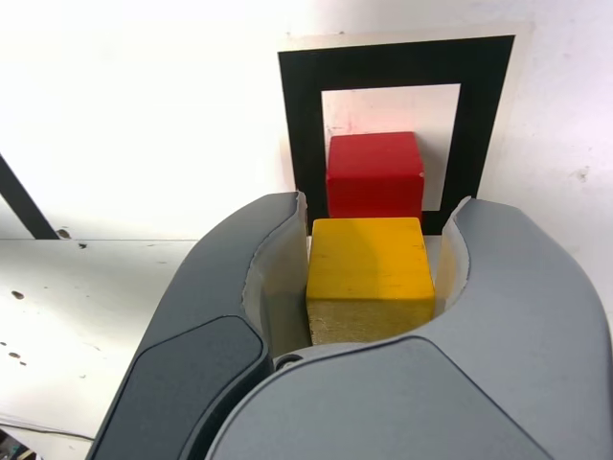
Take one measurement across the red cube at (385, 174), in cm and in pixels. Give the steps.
True span ≈ 3.9 cm
Opposite edges: (327, 174), (424, 174)
Span in the image = 424 - 327 = 97 px
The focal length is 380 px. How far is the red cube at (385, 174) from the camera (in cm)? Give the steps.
Distance = focal length · true span / span in the image = 380 · 3.9 / 97 = 15.3 cm
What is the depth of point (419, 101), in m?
0.169
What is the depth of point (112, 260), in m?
0.264
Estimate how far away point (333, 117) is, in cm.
17.8
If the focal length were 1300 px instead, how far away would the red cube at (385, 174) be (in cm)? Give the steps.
Distance = focal length · true span / span in the image = 1300 · 3.9 / 97 = 52.3 cm
